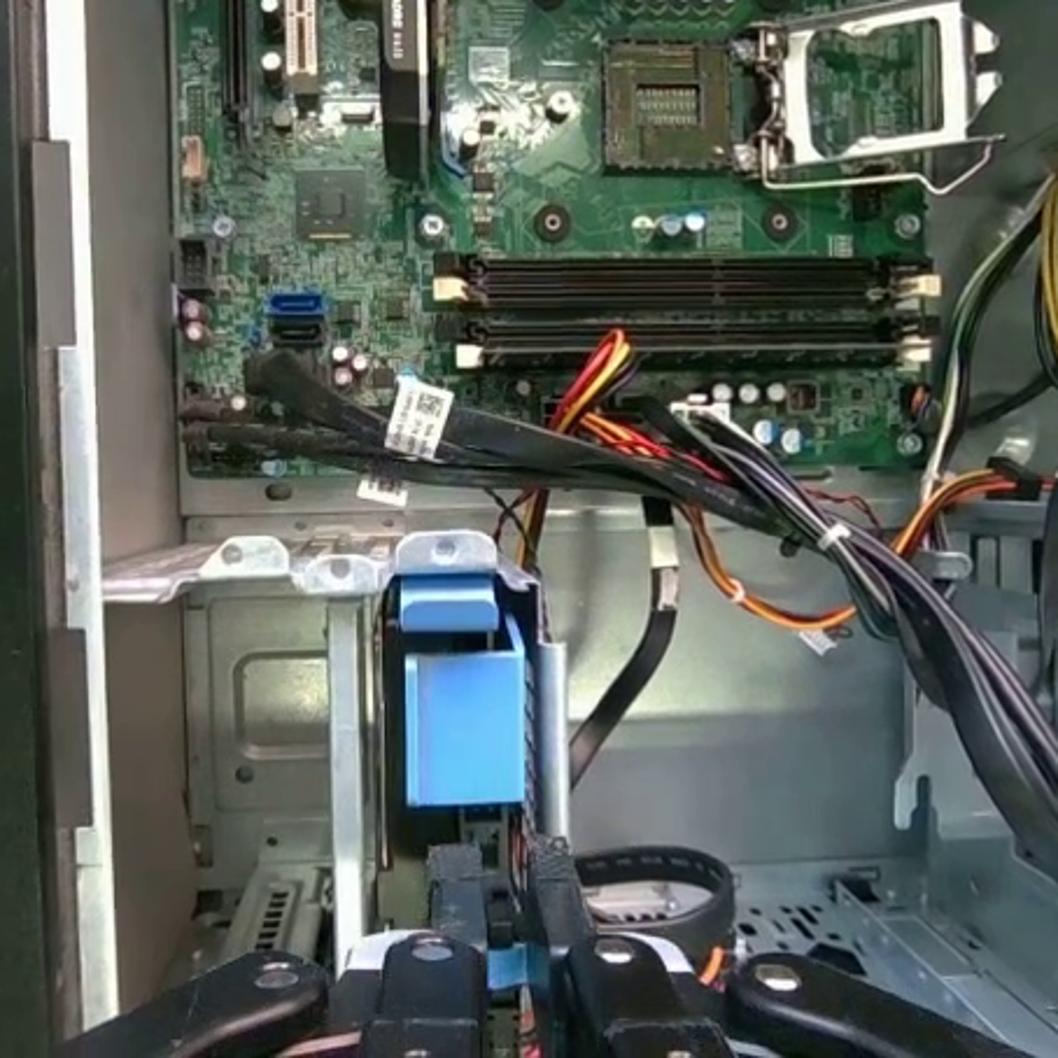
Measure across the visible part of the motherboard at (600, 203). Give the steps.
Actual span ~ 24.3 cm
Edges: (175, 203), (924, 203)
Span in pixels = 924 - 175 = 749 px
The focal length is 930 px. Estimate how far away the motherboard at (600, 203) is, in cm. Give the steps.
Distance from the camera = focal length * actual span / span in pixels = 930 * 24.3 / 749 = 30.2 cm
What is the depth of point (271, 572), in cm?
15.5
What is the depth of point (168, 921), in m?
0.27
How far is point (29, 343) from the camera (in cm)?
13.9
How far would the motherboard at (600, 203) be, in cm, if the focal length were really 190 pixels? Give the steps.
Distance from the camera = focal length * actual span / span in pixels = 190 * 24.3 / 749 = 6.2 cm
